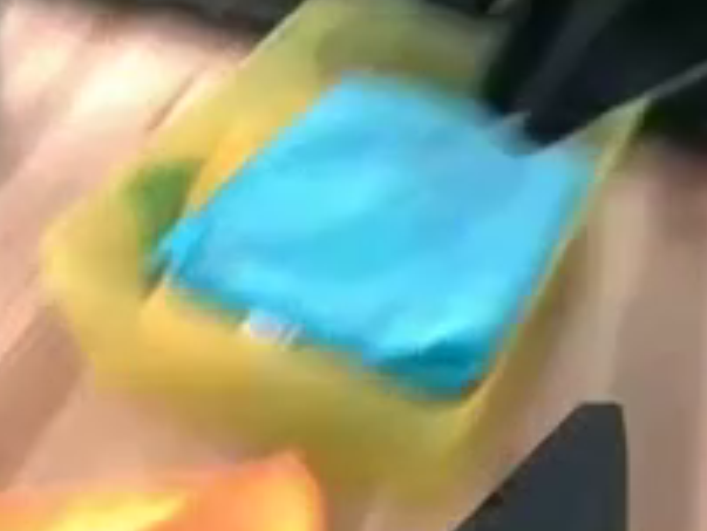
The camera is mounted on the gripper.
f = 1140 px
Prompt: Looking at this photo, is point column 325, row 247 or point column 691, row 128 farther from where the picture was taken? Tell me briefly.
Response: I think point column 691, row 128.

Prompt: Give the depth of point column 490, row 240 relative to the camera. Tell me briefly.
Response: Somewhere near 518 millimeters.

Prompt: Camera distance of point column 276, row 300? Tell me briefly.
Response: Estimated at 479 millimeters.

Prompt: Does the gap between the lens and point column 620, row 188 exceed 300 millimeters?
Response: yes

